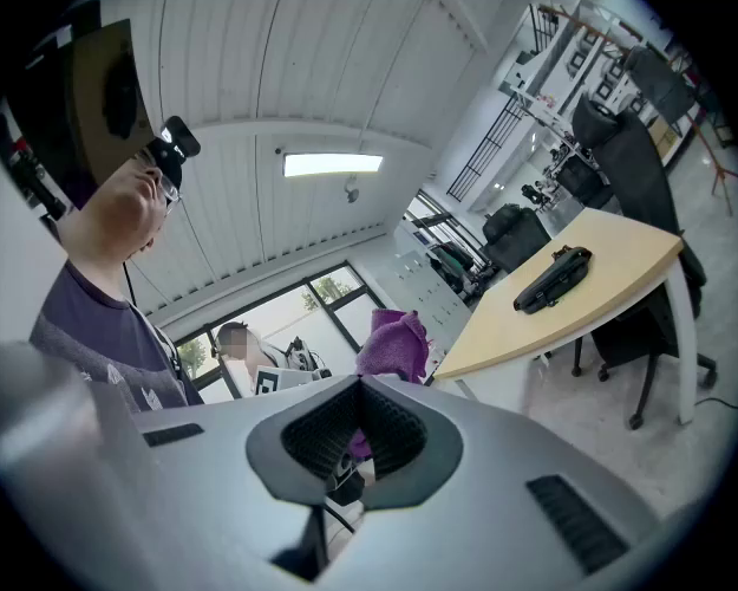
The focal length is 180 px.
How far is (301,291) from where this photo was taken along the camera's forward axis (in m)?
2.821

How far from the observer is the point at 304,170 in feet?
4.325

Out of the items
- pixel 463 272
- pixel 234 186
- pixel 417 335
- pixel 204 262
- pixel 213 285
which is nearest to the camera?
pixel 417 335

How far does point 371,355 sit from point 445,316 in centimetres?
278.1

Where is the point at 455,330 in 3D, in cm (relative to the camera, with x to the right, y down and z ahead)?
(133.1, 53.9, 259.3)

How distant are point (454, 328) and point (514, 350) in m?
2.297

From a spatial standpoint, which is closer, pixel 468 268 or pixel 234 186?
pixel 234 186

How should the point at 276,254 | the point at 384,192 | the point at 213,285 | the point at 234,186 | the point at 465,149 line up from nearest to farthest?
the point at 234,186 → the point at 213,285 → the point at 276,254 → the point at 384,192 → the point at 465,149

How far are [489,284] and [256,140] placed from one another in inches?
181.92

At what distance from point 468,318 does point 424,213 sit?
366.8cm

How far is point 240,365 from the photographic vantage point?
1.973 m

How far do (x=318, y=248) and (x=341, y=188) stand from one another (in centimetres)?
106.6

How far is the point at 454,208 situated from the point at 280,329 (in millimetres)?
6092

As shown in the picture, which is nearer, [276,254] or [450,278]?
[276,254]

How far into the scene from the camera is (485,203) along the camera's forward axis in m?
5.352

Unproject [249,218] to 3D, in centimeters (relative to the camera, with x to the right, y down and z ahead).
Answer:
(-132.7, -86.5, 166.5)

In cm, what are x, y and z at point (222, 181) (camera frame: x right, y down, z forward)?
(-130.9, -102.8, 114.9)

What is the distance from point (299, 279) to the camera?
286.9 centimetres

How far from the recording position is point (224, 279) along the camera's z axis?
204.6 centimetres

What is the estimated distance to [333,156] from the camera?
4.541ft

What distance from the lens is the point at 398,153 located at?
2.263 meters

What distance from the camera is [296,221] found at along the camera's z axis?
87.56 inches

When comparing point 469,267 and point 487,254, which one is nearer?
point 487,254
